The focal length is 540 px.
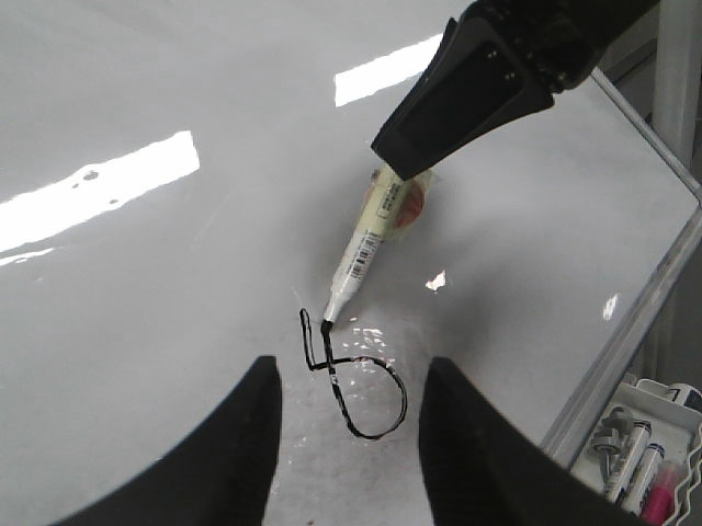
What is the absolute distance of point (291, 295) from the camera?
0.904 ft

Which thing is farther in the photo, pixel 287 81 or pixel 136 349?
pixel 287 81

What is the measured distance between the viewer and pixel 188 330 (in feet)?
0.792

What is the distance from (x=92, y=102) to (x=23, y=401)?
0.146 meters

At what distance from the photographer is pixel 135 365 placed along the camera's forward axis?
0.737 feet

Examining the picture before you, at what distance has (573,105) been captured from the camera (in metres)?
0.523

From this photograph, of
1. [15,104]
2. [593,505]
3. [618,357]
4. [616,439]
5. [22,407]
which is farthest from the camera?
[616,439]

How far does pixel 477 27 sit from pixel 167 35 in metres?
0.187

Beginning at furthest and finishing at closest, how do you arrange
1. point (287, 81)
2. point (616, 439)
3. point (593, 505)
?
point (616, 439) > point (287, 81) > point (593, 505)

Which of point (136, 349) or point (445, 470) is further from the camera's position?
point (136, 349)

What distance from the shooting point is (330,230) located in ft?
1.009

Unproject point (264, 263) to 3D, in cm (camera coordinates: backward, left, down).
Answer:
(-27.6, 4.4, 1.1)

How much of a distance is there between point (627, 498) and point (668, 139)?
0.359 m

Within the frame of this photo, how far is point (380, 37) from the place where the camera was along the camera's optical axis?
41.8 centimetres

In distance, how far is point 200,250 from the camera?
0.262 meters

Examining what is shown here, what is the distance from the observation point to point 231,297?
259mm

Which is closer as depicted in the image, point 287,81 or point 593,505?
point 593,505

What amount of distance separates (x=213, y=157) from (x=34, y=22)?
108 mm

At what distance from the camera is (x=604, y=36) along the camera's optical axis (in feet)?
0.629

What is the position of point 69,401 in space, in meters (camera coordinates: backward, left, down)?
(-0.207, 0.107, 0.061)

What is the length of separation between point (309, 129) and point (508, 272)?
0.535 feet

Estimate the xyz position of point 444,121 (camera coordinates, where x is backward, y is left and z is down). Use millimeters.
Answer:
(-233, -40, -52)

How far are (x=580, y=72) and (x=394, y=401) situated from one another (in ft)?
0.573
